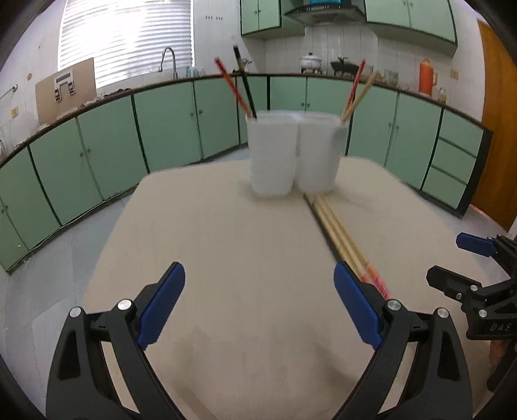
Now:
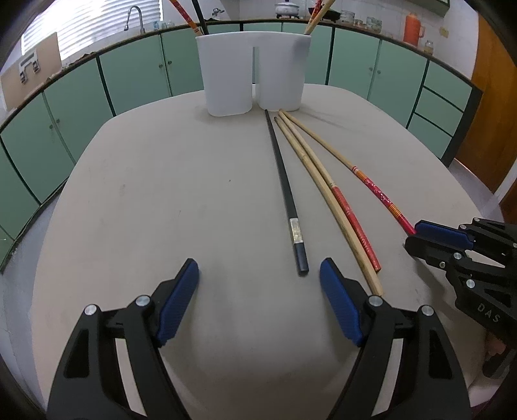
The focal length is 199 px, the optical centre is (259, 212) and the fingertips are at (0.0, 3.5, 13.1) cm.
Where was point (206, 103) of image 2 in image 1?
[251, 181]
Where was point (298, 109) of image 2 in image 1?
[332, 190]
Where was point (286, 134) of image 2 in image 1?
[324, 222]
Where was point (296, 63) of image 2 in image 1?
[333, 151]
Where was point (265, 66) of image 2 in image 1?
[305, 151]
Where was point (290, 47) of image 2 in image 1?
[329, 137]
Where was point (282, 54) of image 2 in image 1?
[322, 142]
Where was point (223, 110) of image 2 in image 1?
[266, 191]
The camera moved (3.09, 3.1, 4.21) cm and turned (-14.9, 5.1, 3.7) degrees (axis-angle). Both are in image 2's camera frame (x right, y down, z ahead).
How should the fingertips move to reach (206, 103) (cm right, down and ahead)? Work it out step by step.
Match in image 1: (251, 181)
Lens distortion: too large to triangulate
Depth by eye ≈ 24.5 cm
Right of the camera ≈ -7.5 cm
Down from the camera ≈ -15.5 cm
Offset = (right, down, depth) - fingertips = (-7.5, -15.5, 24.5) - (0.0, 3.5, 13.1) = (-7.5, -19.0, 11.4) cm
If I closed now, would that point be between the fingertips? no
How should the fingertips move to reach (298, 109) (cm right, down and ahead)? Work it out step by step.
Match in image 1: (332, 190)
Lens distortion: too large to triangulate
Depth by eye ≈ 27.4 cm
Right of the camera ≈ 6.0 cm
Down from the camera ≈ -16.0 cm
Offset = (right, down, depth) - fingertips = (6.0, -16.0, 27.4) - (0.0, 3.5, 13.1) = (6.0, -19.5, 14.3) cm
If I closed now, would that point be between the fingertips? no
